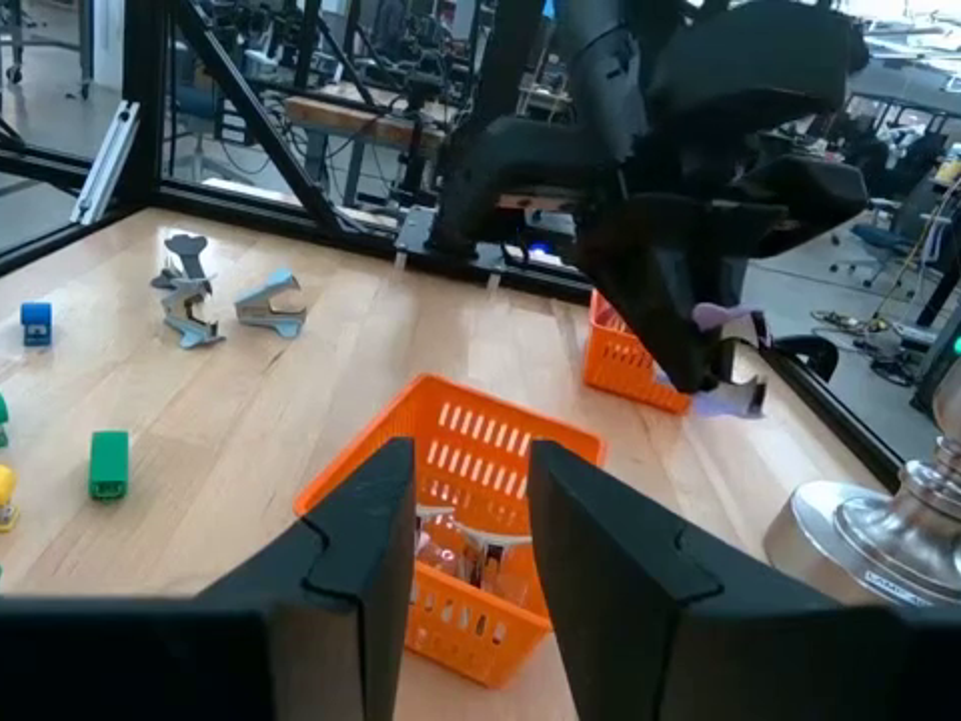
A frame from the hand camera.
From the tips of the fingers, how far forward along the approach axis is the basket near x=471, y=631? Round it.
4 in forward.
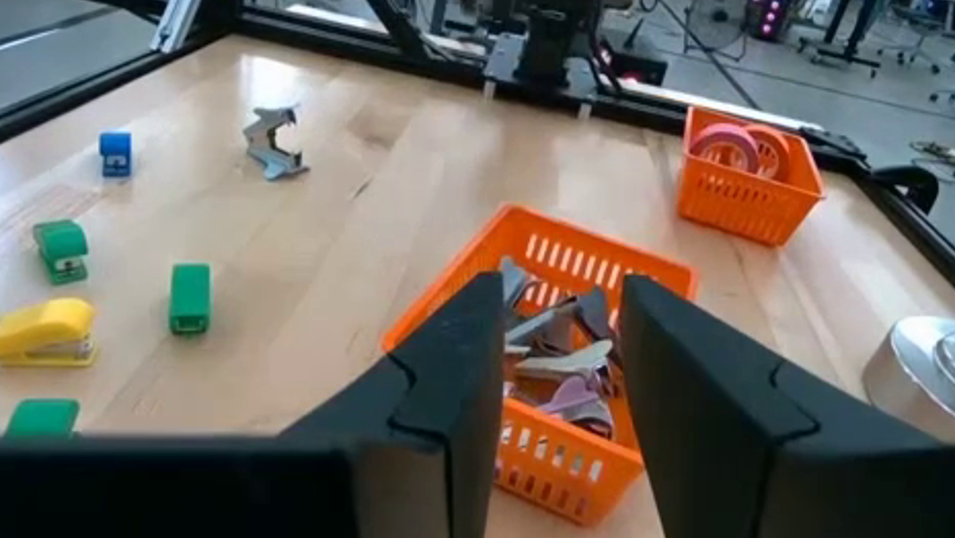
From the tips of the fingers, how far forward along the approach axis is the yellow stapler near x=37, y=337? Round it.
5 in forward.
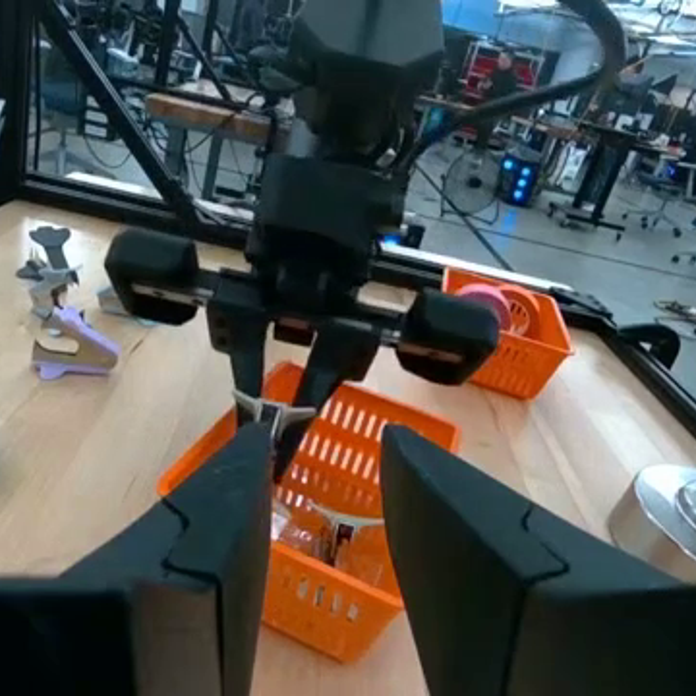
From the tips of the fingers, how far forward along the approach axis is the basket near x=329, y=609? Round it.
4 in forward.
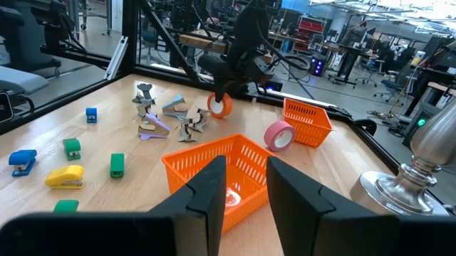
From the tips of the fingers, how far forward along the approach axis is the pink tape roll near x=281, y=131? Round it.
13 in forward.
